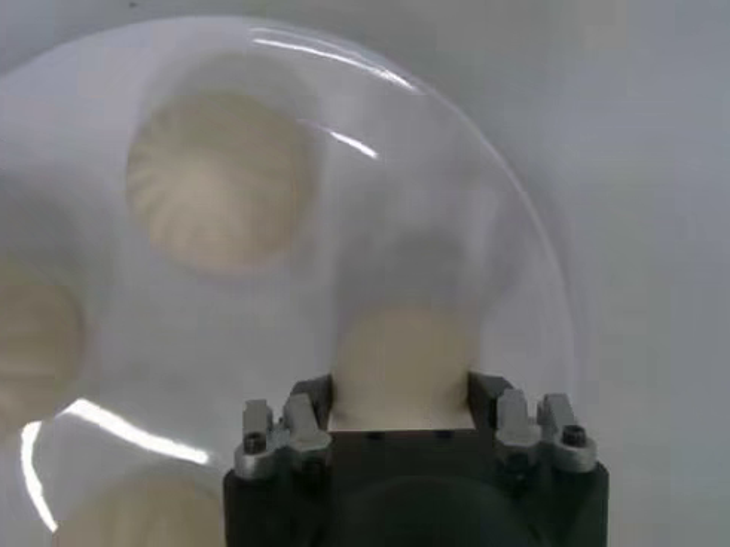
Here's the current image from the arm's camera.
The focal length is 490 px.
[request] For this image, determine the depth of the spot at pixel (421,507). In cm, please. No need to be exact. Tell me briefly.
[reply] The distance between the lens and the spot at pixel (421,507) is 13 cm.
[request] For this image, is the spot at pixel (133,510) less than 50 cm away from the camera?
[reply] Yes.
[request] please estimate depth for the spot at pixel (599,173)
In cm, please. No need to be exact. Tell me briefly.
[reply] From the lens, the spot at pixel (599,173) is about 27 cm away.
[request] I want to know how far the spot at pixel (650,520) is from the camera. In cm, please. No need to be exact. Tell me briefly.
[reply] The camera sees the spot at pixel (650,520) at a depth of 26 cm.
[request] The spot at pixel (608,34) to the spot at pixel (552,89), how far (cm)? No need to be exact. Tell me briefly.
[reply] Straight-line distance, the spot at pixel (608,34) to the spot at pixel (552,89): 5 cm.
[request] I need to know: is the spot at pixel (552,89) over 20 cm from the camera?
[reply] Yes.
